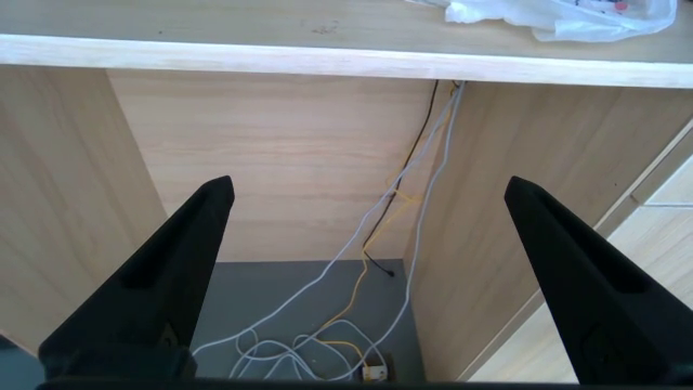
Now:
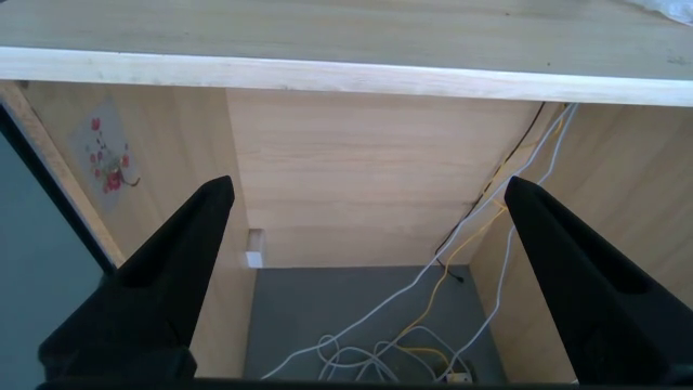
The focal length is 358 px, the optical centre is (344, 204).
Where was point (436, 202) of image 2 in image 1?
[352, 194]
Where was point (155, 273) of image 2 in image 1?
on the gripper
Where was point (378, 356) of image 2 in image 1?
[295, 349]
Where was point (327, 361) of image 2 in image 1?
[243, 354]
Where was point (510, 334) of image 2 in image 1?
[427, 327]
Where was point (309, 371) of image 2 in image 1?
[225, 360]
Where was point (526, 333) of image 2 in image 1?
[436, 326]
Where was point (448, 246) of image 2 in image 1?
[374, 239]
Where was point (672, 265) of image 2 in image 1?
[520, 252]
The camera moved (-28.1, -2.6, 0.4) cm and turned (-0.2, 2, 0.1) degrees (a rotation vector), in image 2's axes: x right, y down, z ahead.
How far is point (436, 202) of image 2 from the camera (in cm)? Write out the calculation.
Match in image 1: (352, 194)
Lens distortion: small
With the camera's turn undone = (352, 194) rotated by (0.2, -2, -0.1) degrees = (339, 193)
Disparity in x = 339 - 436 = -97 px
Pixels from centre = 339 - 344 = -5 px
Depth = (focal length * move right - pixels from centre * move ahead) / disparity = (358 * (-28.1) - (-5) * 0.4) / (-97) = (-10059.8 - (-2)) / (-97) = -10057.8 / (-97) = 103.7 cm
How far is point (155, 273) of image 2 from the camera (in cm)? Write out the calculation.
Match in image 1: it moves with the camera, so can't triangulate
Depth by eye ≈ 8.8 cm
